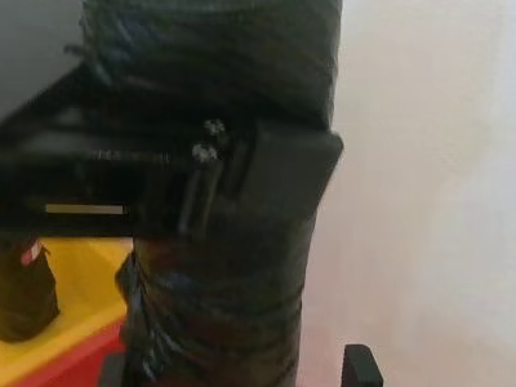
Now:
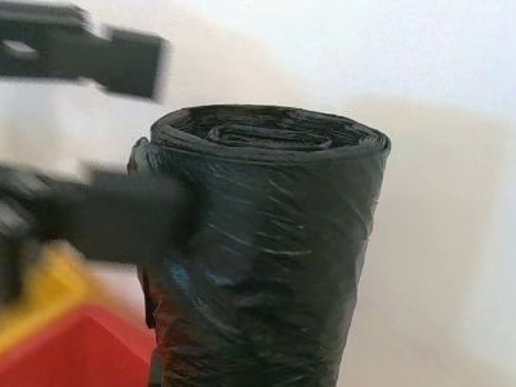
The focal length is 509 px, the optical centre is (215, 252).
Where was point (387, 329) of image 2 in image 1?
[496, 356]
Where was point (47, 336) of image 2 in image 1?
[117, 335]
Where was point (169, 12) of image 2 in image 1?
hidden
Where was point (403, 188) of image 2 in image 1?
out of view
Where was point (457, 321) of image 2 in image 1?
out of view
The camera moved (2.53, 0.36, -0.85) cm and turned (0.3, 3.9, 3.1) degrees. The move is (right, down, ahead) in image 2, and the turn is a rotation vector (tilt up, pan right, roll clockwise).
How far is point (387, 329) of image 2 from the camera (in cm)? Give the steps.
Same point in image 1: (496, 356)
Lens distortion: small
Corrected for the turn = (496, 356) rotated by (-0.3, -3.9, -3.1) degrees = (458, 341)
Parallax in x = 458 - 387 = 71 px
Pixels from centre = 458 - 215 = 243 px
Depth = (focal length × move right - pixels from centre × move ahead) / parallax = (509 × 2.53 - 243 × (-0.85)) / 71 = (1287.77 - (-206.55)) / 71 = 1494.32 / 71 = 21.0 cm
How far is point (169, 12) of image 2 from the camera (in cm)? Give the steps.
Same point in image 1: hidden, so can't triangulate
Estimated depth ≈ 21.2 cm
